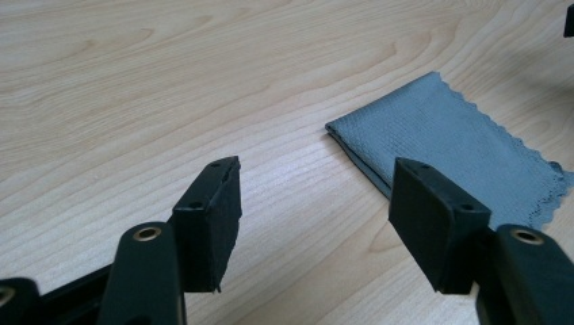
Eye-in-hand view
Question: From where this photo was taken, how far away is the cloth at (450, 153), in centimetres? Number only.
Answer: 19.6

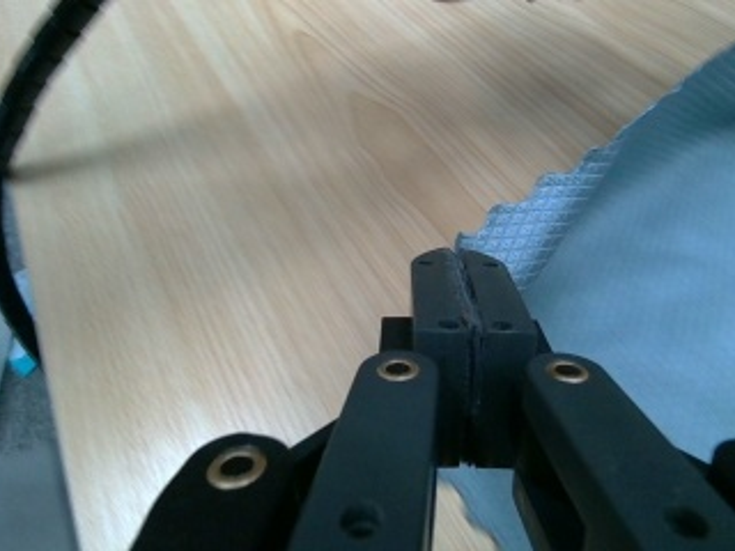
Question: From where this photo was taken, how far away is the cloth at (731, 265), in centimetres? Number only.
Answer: 15.8

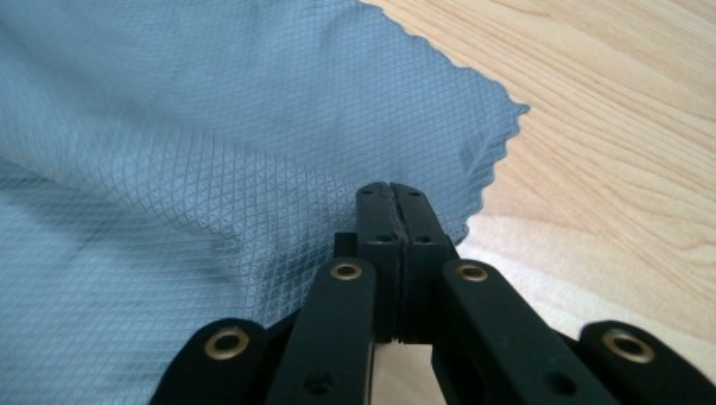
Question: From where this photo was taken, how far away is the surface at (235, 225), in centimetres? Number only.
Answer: 10.2

